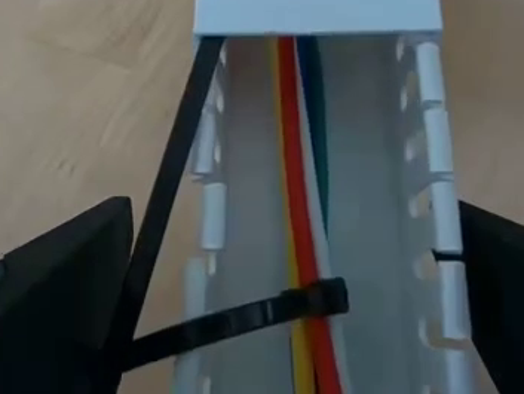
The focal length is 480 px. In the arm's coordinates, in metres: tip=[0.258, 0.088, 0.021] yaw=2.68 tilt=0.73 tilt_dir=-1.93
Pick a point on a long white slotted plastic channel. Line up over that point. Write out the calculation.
Long white slotted plastic channel: pixel (394, 202)
Spot straight below the gripper: (289, 227)
Gap right in the picture ≈ 0.029 m
Gap up in the picture ≈ 0.008 m
Picture right, in the arm's axes = (cos(yaw), sin(yaw)) = (cos(2.68), sin(2.68)) = (-0.895, 0.445)
Picture up, in the arm's axes = (-sin(yaw), cos(yaw)) = (-0.445, -0.895)
Move = gap right * picture right + gap up * picture up = 0.029 * (-0.895, 0.445) + 0.008 * (-0.445, -0.895) = (-0.030, 0.006) m
Target = tip + move = (0.258, 0.088) + (-0.030, 0.006) = (0.228, 0.094) m
Length of the move = sqrt((-0.030)^2 + 0.006^2) = 0.031 m
Lined up before the move (within 0.02 m)? 0.031 >= 0.02, so no
